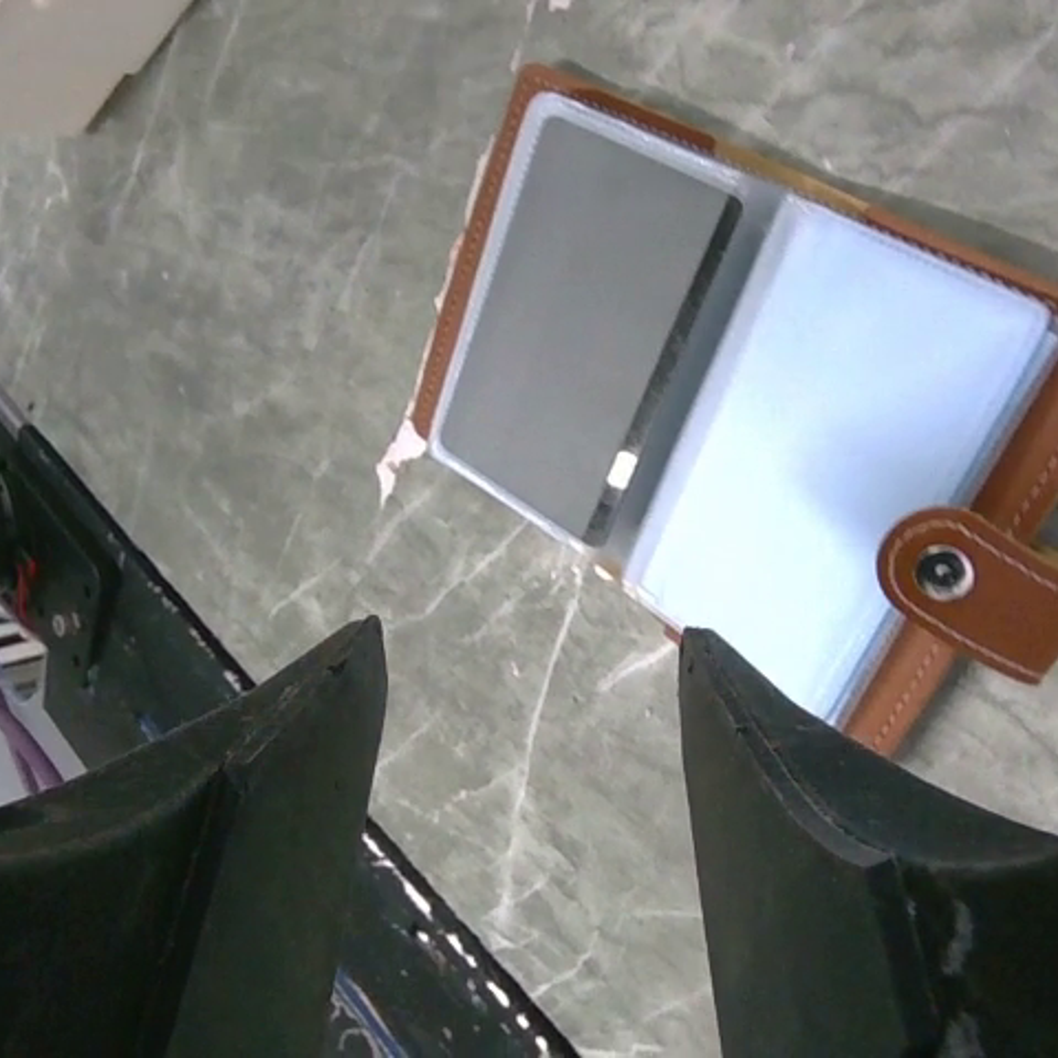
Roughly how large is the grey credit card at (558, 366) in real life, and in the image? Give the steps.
Real span ≈ 8.4 cm
Edge pixels: (507, 492), (644, 158)
Span in the image = √((644 - 507)² + (492 - 158)²) = 361 px
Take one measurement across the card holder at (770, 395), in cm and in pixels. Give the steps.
Real span ≈ 9.6 cm
Edge pixels: (682, 624), (870, 205)
Span in the image = √((870 - 682)² + (624 - 205)²) = 459 px
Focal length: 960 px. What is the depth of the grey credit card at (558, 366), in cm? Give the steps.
Distance = focal length · real span / span in the image = 960 · 8.4 / 361 = 22.3 cm
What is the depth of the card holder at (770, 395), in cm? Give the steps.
Distance = focal length · real span / span in the image = 960 · 9.6 / 459 = 20.1 cm
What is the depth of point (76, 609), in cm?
43.9
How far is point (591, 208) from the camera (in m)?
0.21
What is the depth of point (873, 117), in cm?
19.0
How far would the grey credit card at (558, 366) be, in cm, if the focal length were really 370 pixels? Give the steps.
Distance = focal length · real span / span in the image = 370 · 8.4 / 361 = 8.6 cm
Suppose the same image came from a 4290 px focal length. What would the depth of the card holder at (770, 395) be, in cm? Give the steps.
Distance = focal length · real span / span in the image = 4290 · 9.6 / 459 = 89.7 cm
